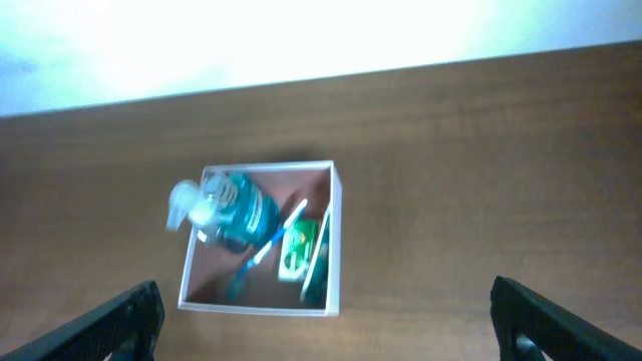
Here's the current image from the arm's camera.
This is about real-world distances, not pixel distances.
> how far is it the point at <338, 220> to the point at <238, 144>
25 centimeters
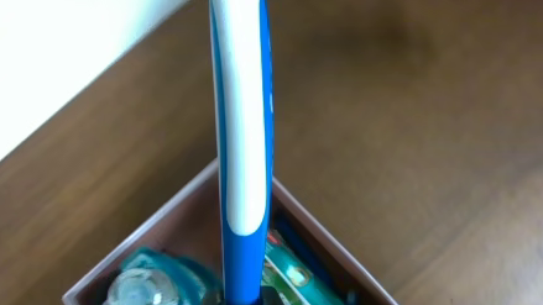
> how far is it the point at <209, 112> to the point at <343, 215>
18 centimeters
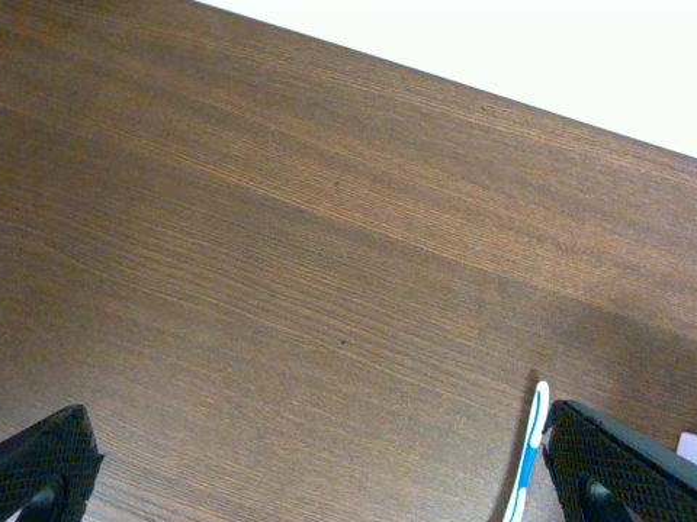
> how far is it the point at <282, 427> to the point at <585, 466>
30 centimeters
